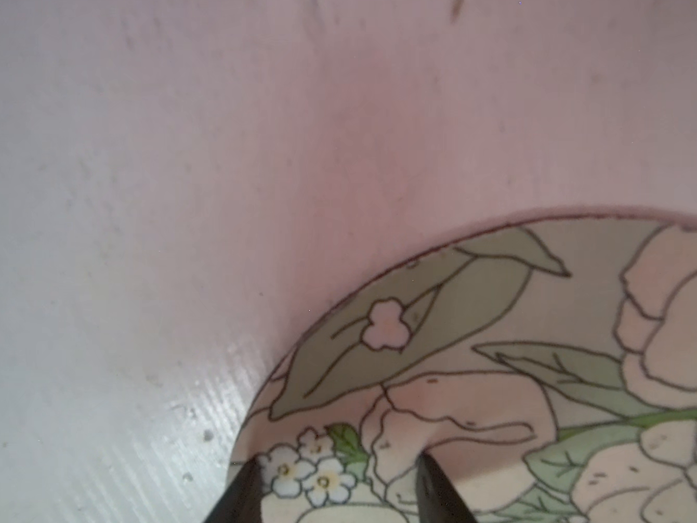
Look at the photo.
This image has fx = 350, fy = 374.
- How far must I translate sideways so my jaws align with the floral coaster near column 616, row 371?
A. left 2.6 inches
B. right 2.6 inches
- B
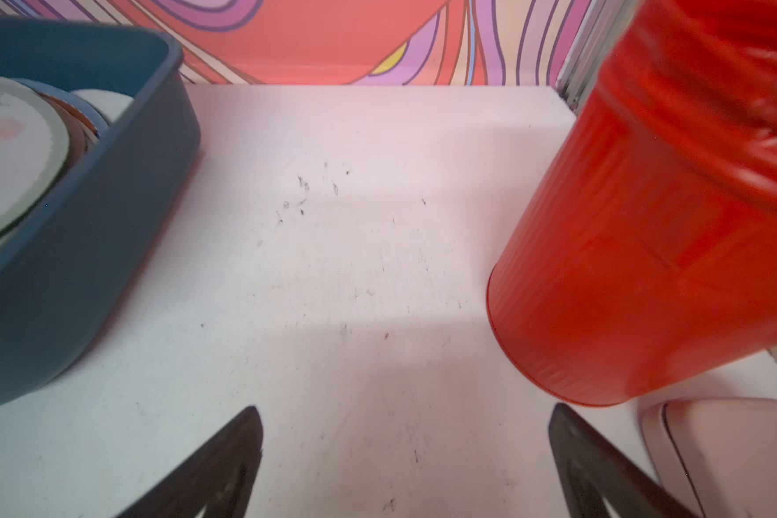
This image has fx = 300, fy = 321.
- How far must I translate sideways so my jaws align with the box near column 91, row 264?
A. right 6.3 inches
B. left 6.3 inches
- B
